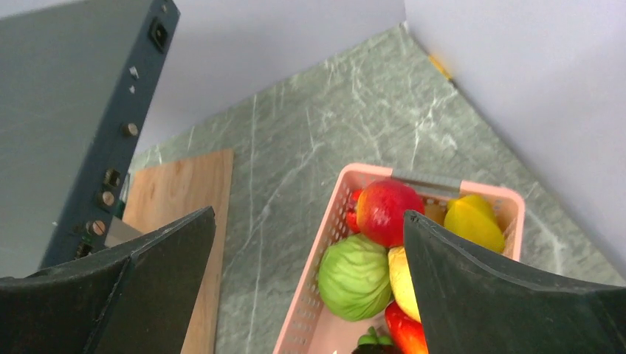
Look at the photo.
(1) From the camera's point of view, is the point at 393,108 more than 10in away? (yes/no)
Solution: yes
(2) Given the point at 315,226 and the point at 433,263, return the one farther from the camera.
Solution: the point at 315,226
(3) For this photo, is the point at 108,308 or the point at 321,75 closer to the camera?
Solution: the point at 108,308
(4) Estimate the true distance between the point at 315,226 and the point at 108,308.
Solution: 16in
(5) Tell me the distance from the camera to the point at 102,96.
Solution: 11in
